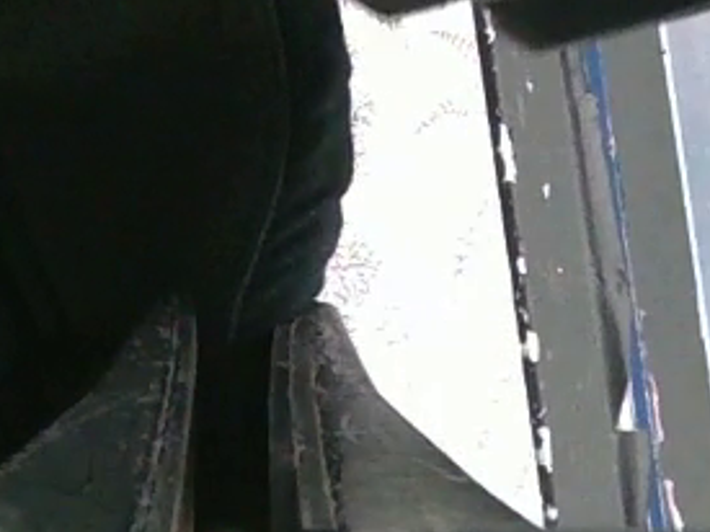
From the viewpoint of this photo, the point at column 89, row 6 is 5.0 inches away.
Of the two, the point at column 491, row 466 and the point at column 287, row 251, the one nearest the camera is the point at column 287, row 251.
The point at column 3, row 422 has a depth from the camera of 5.3 inches.
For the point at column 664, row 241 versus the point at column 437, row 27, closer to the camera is the point at column 437, row 27.
